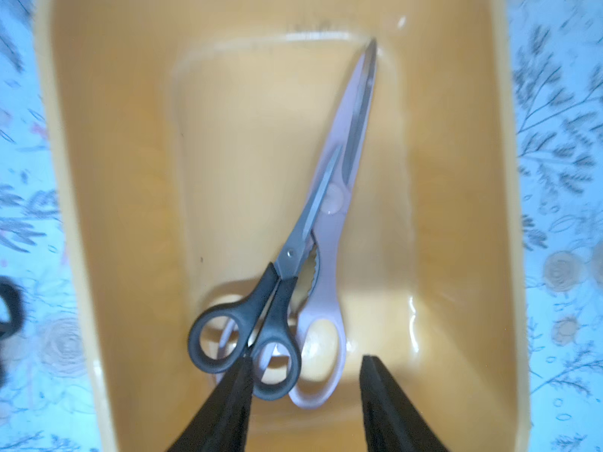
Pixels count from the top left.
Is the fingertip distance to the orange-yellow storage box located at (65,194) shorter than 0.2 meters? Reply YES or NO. YES
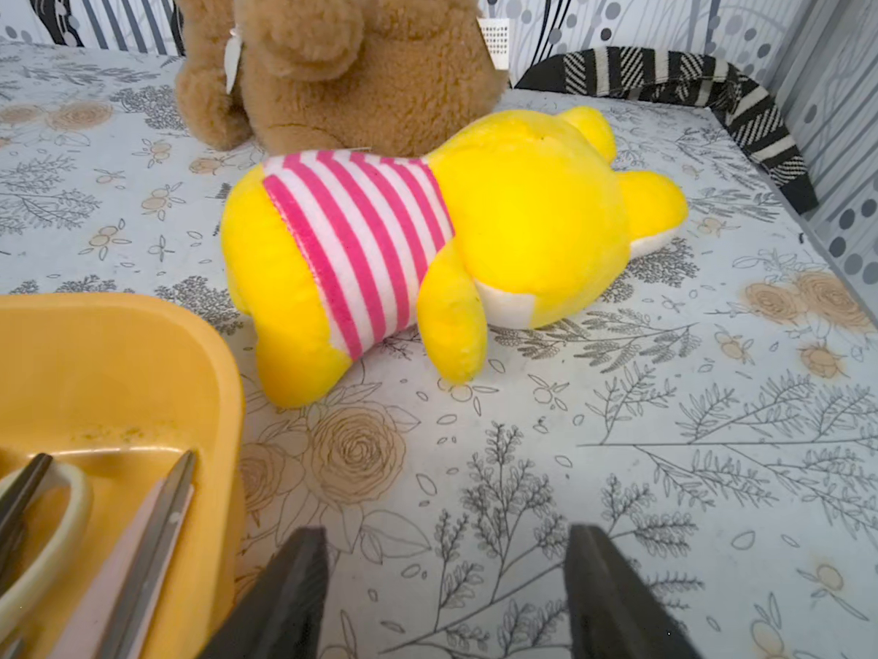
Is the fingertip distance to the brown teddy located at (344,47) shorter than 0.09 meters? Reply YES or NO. NO
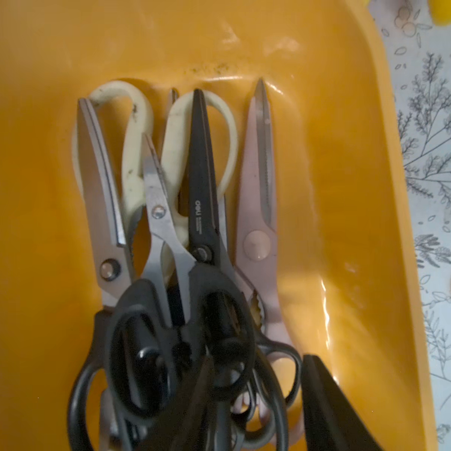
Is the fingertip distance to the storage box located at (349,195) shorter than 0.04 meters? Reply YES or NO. NO
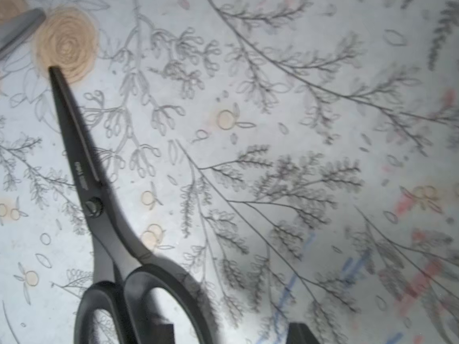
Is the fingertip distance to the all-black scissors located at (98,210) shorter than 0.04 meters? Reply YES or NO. NO
